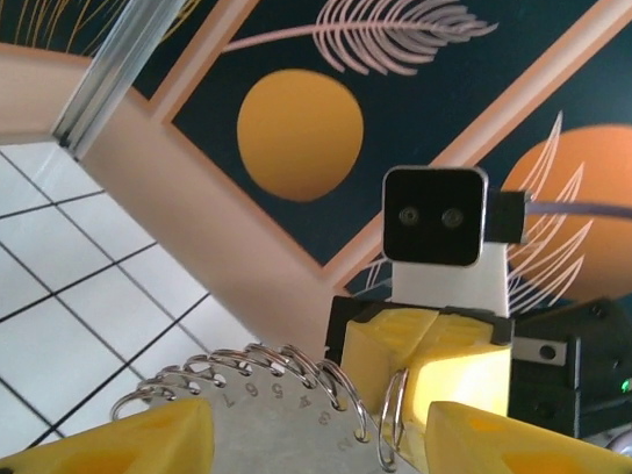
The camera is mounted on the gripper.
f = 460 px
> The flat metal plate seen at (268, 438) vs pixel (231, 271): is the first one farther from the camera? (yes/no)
No
